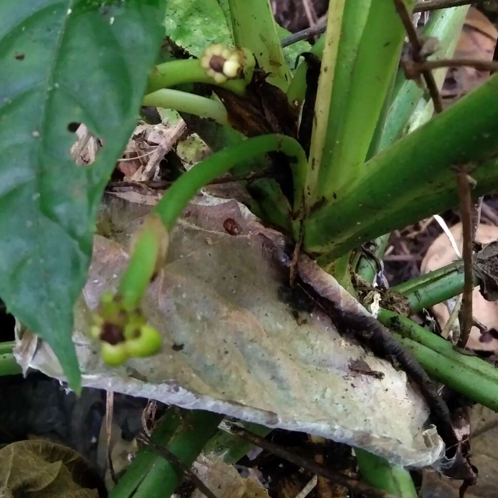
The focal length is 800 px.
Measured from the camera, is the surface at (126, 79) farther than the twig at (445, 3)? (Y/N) N
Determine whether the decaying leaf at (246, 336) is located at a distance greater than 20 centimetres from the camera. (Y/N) Y
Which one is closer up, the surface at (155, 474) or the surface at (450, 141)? the surface at (450, 141)
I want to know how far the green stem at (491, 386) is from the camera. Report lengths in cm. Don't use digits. forty-two centimetres
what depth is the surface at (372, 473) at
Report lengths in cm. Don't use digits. forty-one centimetres
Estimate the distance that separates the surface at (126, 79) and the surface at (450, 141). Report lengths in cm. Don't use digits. thirteen centimetres
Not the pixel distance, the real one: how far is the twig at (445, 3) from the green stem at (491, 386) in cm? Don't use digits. twenty centimetres
